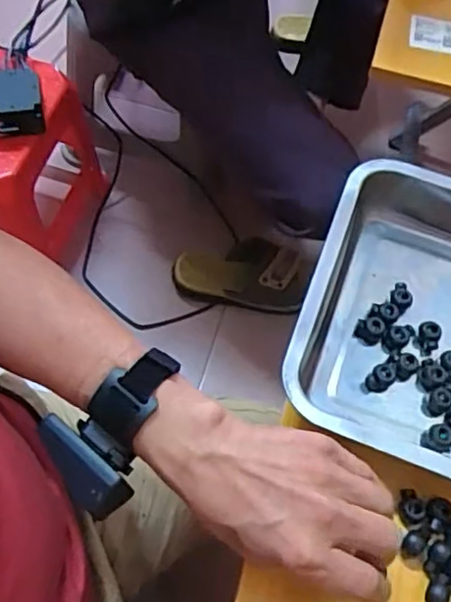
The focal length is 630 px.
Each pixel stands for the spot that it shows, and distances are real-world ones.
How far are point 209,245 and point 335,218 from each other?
2.249 feet

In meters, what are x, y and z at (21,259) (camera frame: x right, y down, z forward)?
(-0.133, -0.027, 0.400)

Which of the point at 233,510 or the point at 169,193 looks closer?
the point at 233,510

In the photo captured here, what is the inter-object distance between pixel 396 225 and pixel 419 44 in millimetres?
246

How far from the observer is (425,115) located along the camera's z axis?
1.211 metres

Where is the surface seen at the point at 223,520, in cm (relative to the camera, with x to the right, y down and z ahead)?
(-0.2, 12.6, 35.9)

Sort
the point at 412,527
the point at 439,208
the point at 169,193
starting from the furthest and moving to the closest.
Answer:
the point at 169,193
the point at 439,208
the point at 412,527

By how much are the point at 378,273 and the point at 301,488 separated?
0.777ft

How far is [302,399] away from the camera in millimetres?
422

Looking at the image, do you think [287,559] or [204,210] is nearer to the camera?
[287,559]

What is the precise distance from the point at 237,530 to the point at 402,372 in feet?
0.652

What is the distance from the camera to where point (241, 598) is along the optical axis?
40.3 cm

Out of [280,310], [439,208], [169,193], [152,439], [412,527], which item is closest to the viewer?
[152,439]

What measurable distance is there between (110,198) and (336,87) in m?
0.474

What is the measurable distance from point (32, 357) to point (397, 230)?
0.327 metres

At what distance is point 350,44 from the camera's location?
115.3 cm

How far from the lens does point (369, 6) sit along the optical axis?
3.589 feet

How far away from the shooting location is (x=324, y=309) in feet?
1.649

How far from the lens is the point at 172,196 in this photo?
115.1 cm

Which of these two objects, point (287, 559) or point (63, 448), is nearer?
point (287, 559)

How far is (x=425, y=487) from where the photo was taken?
46.9 cm

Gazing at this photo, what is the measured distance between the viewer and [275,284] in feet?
3.415

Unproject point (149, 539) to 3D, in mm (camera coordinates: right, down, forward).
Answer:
(-70, 219, 566)
